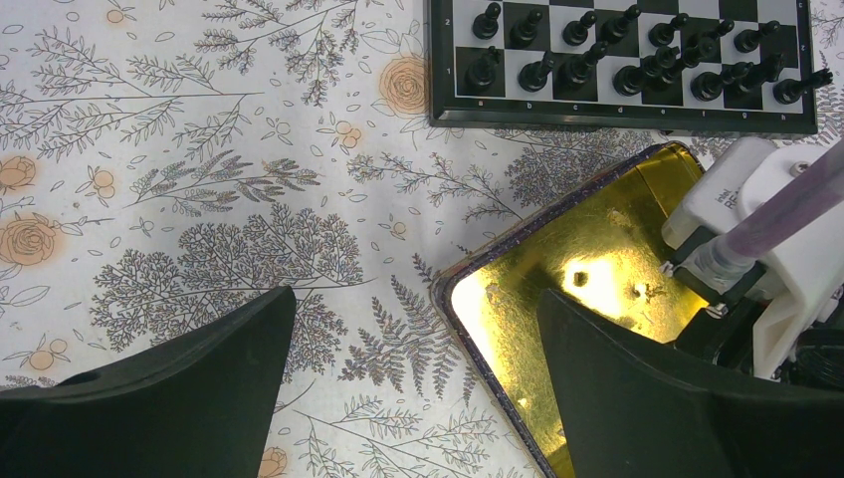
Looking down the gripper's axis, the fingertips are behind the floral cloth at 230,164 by 12.0 centimeters.
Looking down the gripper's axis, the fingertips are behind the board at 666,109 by 17.2 centimeters.
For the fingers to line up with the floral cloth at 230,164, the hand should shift 11.5 centimeters to the left.
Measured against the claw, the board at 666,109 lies right.
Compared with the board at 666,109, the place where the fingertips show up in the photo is lower.
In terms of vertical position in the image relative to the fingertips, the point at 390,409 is further down.
